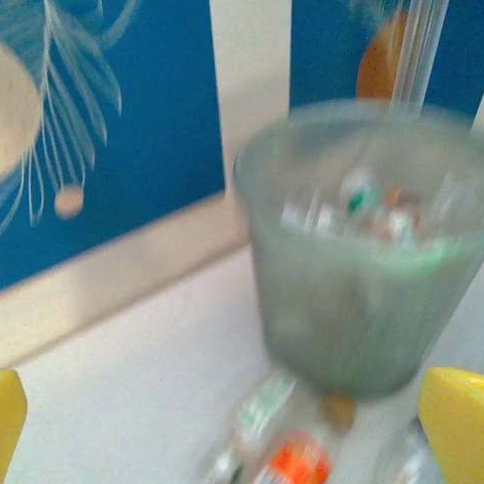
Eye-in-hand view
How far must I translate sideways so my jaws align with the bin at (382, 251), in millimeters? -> right: 117 mm
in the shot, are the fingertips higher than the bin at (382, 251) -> no
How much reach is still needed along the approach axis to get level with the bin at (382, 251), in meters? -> 0.184 m
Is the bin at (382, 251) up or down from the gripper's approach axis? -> down
